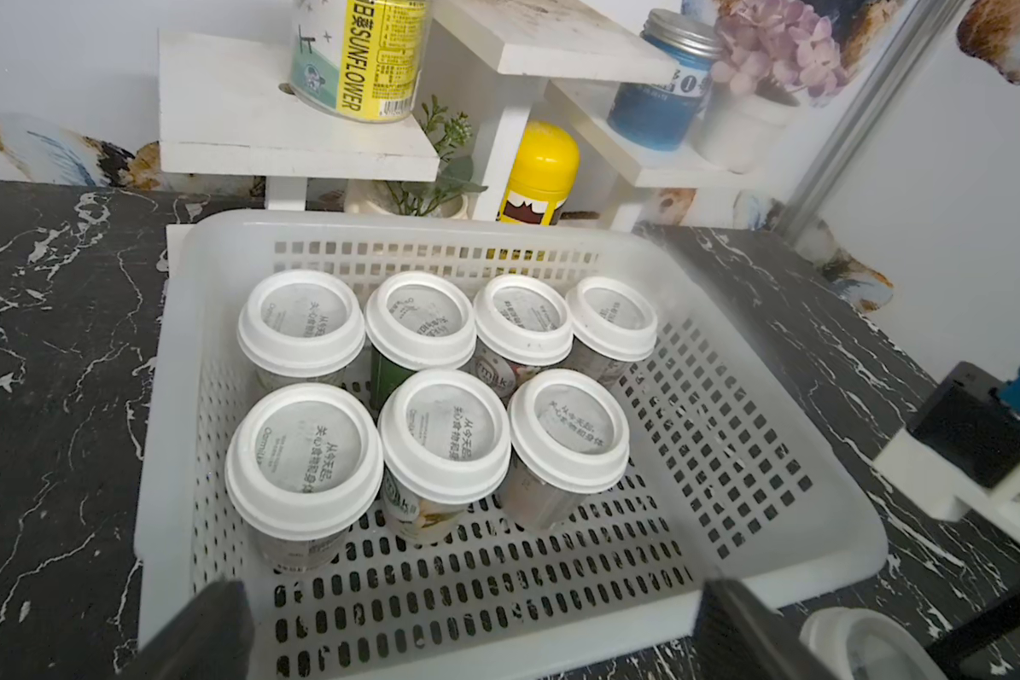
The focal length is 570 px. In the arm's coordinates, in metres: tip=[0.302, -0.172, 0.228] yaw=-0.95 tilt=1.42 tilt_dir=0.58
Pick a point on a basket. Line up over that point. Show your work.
Basket: at (829, 538)
Spot straight below the gripper: below the picture
Error right in the picture: about 0.231 m
Error up in the picture: about 0.126 m
Picture right, in the arm's axes = (cos(yaw), sin(yaw)) = (cos(-0.95), sin(-0.95)) = (0.582, -0.813)
Picture up, in the arm's axes = (-sin(yaw), cos(yaw)) = (0.813, 0.582)
Move = error right * picture right + error up * picture up = 0.231 * (0.582, -0.813) + 0.126 * (0.813, 0.582) = (0.237, -0.114) m
New position = tip + move = (0.302, -0.172) + (0.237, -0.114) = (0.539, -0.286) m
Length of the move = sqrt(0.237^2 + (-0.114)^2) = 0.263 m
Lined up to begin with (within 0.02 m)? 0.263 >= 0.02, so no
